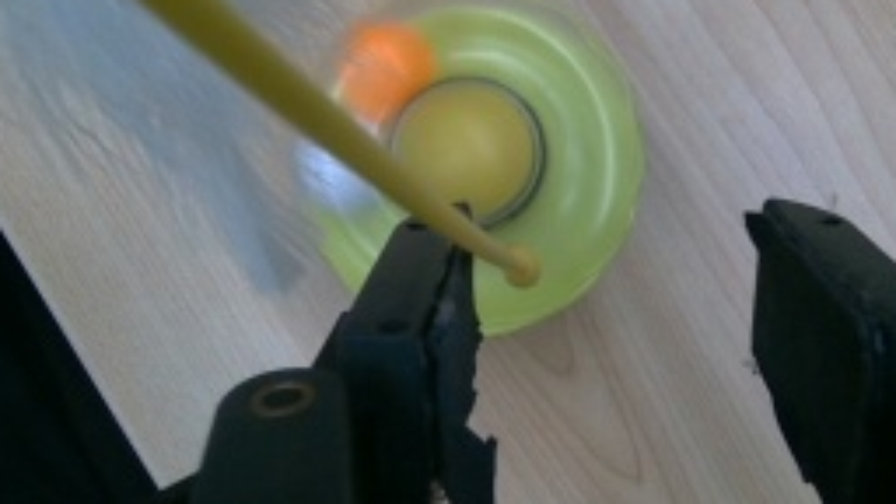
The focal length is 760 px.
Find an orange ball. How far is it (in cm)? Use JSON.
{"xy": [390, 68], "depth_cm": 18.0}
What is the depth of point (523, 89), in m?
0.182
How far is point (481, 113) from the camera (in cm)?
18.0
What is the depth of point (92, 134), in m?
0.227
